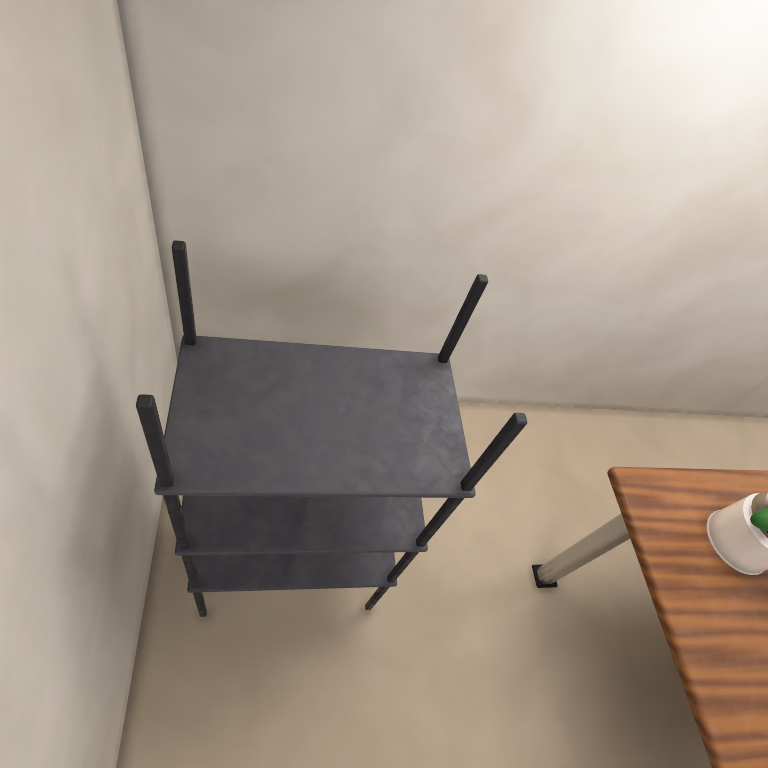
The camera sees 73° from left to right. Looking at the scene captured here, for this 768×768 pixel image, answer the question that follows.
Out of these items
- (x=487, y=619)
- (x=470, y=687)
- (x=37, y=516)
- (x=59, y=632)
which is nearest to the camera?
(x=37, y=516)

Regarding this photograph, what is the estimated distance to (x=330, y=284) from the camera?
1.799 metres

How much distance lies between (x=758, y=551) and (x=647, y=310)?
3.342 ft

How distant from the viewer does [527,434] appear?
246.4 cm

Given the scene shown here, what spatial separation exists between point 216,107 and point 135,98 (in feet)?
0.614

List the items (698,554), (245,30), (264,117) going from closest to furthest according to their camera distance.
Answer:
(245,30), (264,117), (698,554)

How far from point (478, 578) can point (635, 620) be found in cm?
65.1

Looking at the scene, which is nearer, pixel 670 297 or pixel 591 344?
pixel 670 297

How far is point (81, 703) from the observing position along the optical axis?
1.126 metres

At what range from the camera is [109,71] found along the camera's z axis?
106.8cm

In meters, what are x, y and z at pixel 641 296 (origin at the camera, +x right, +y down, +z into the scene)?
(0.981, -0.333, 1.981)

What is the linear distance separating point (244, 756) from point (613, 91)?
211.7 cm

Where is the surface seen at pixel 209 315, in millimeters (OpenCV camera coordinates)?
(-629, -247, 1875)

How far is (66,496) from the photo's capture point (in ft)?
3.175

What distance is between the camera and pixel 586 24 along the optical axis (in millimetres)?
1198

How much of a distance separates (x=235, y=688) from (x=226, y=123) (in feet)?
5.411

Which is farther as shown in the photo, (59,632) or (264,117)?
(264,117)

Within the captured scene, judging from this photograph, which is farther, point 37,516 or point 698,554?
point 698,554

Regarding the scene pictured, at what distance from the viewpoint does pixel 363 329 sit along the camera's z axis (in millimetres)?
2006

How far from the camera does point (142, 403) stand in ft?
2.308

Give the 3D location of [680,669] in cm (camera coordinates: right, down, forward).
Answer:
(70.6, 68.0, 123.9)

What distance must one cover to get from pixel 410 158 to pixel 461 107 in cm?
18.4

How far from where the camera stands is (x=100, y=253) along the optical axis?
1.078 meters
